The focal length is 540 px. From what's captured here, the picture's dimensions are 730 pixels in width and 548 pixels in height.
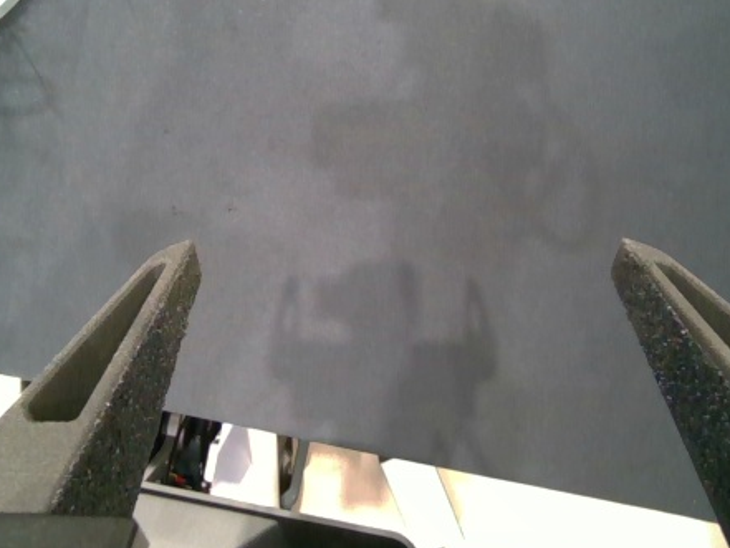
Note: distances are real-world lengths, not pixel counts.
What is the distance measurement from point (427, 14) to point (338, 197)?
117mm

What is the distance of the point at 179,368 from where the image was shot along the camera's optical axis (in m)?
0.32

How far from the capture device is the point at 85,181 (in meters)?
0.31

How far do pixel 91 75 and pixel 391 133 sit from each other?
6.99 inches

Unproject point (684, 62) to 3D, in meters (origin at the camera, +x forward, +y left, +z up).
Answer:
(0.314, -0.185, 0.123)

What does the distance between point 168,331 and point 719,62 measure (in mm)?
348

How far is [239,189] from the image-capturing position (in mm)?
314

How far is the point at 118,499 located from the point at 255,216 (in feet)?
0.80

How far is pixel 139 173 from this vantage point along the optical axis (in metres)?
0.31

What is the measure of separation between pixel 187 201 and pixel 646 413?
11.78 inches

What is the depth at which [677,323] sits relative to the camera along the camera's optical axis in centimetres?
9.9

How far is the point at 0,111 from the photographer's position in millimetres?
311

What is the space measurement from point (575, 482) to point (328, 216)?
21.7 cm

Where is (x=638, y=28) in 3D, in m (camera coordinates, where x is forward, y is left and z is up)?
(0.313, -0.158, 0.142)

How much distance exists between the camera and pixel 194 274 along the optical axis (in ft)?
0.40

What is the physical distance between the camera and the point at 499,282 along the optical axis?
0.32 metres

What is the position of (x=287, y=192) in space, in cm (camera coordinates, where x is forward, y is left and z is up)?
(31.4, 4.6, 4.7)

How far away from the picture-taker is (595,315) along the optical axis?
318 millimetres
